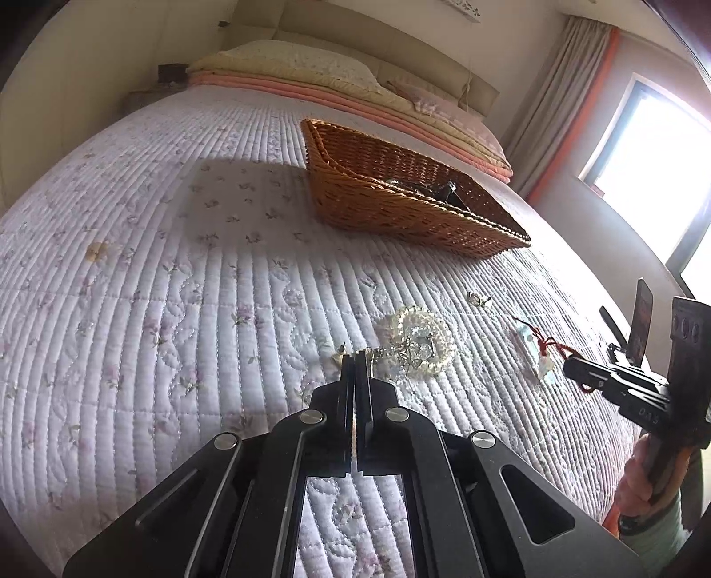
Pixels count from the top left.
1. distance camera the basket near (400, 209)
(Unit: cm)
21.8 cm.
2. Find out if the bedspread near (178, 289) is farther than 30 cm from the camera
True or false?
False.
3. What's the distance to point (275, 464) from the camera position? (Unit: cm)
5.8 cm.
